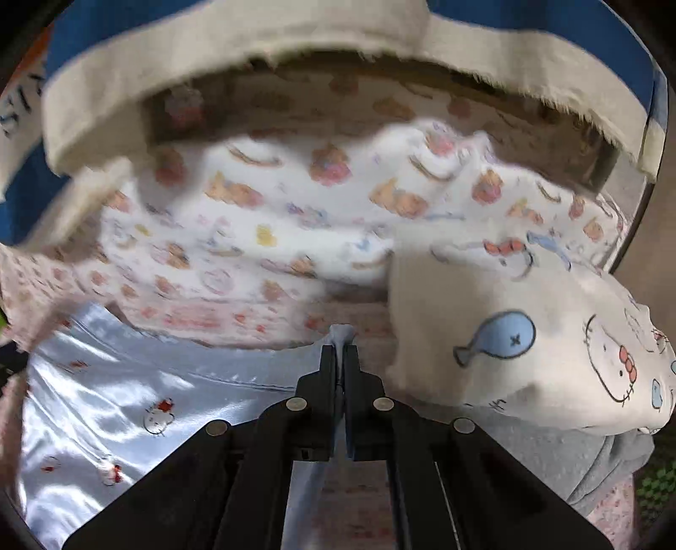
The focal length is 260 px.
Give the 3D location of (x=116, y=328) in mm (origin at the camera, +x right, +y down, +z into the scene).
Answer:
(-230, 45, 193)

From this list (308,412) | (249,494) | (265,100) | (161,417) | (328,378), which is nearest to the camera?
(249,494)

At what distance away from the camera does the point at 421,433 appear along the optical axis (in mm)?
63

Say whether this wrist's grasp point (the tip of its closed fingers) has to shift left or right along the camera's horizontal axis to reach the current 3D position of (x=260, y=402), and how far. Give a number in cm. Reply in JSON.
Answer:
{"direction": "left", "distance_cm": 5.4}

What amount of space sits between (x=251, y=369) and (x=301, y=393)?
0.337 feet

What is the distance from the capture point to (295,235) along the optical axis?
0.209m

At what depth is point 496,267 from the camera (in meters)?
0.094

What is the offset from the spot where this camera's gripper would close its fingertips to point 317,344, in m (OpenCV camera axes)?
(-0.017, 0.009, 0.067)

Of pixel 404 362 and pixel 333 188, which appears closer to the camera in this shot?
pixel 404 362

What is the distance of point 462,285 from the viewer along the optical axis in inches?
3.57

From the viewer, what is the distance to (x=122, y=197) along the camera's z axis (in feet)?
0.544

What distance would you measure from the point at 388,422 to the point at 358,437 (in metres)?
0.010

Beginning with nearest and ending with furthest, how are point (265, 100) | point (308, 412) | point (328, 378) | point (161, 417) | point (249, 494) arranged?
point (249, 494)
point (308, 412)
point (328, 378)
point (161, 417)
point (265, 100)

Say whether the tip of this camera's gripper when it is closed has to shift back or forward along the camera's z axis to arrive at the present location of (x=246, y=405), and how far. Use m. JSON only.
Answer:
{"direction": "forward", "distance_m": 0.023}

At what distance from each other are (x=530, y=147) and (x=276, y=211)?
0.994ft

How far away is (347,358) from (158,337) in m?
0.195

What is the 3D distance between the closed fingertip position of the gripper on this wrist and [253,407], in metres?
0.079

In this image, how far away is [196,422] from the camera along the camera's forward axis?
0.461 ft

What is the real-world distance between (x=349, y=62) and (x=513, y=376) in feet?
0.960

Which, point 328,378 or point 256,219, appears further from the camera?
point 256,219

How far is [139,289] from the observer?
9.70 inches

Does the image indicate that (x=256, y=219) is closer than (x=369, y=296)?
Yes

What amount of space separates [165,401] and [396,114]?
1.117ft

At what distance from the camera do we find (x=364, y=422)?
74 mm

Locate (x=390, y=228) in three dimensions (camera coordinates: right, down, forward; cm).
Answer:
(4.3, -4.7, 20.9)

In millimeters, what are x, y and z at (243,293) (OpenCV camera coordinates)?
(-96, 9, 251)

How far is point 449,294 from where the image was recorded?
0.091 m
